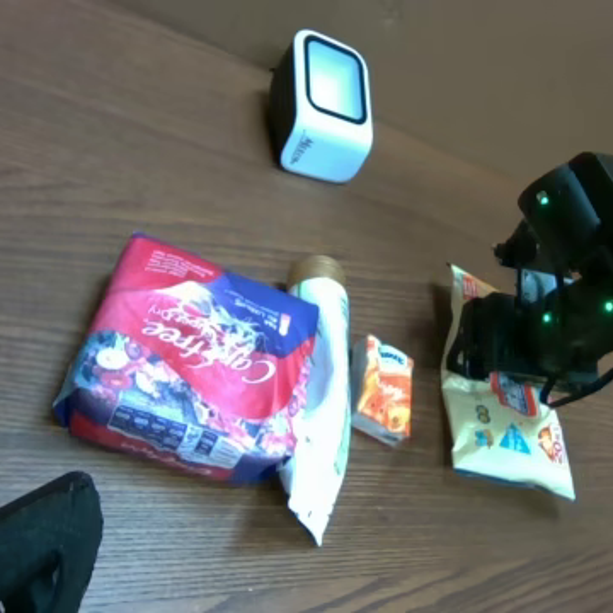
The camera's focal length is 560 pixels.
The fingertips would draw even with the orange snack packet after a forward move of 0.302 m.
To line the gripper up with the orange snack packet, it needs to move 0.001 m to the right.
